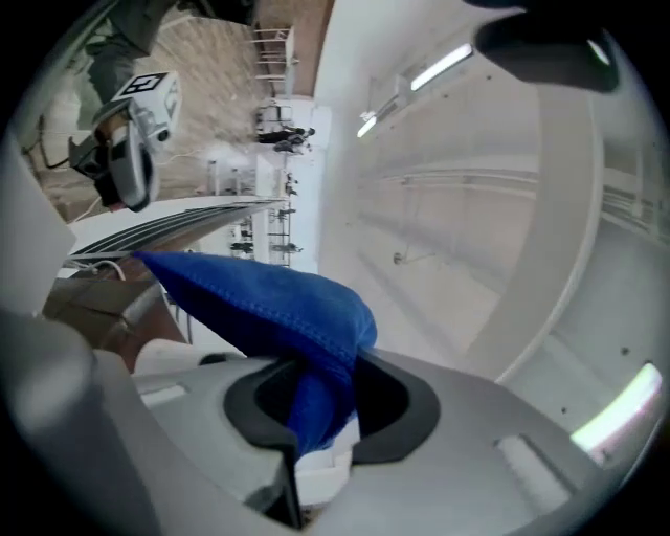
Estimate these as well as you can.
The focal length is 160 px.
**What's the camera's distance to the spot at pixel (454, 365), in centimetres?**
roughly 180 centimetres

